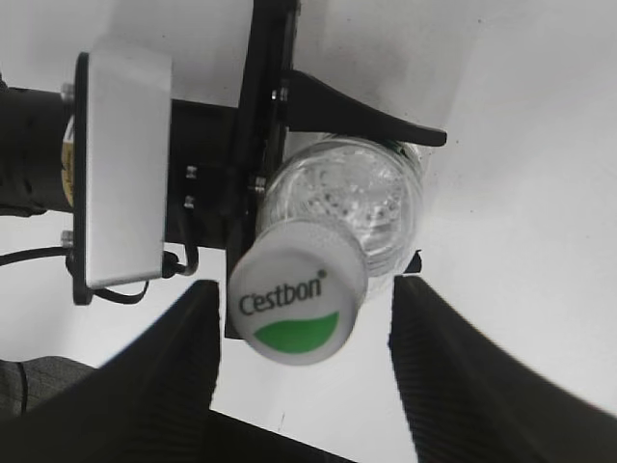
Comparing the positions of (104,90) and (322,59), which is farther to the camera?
(322,59)

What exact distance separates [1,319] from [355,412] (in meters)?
0.285

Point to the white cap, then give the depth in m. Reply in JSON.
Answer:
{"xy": [298, 288], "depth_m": 0.108}

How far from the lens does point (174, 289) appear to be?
0.329m

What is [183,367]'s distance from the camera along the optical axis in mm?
91

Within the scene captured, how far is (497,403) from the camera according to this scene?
0.068 meters

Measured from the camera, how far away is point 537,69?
237mm

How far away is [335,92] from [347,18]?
80 mm

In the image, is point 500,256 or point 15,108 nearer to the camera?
point 15,108

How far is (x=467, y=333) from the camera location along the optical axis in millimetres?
90

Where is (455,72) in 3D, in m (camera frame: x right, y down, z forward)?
(0.075, -0.073, 0.247)

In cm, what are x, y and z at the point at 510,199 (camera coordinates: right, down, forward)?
(10.8, -0.8, 25.8)

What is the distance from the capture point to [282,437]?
345mm

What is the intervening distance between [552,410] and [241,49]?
0.248 meters

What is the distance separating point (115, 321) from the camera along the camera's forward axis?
35.1 cm

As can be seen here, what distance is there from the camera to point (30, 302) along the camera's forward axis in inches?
14.39

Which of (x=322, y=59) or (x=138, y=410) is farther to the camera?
(x=322, y=59)

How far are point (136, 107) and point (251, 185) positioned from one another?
0.068m
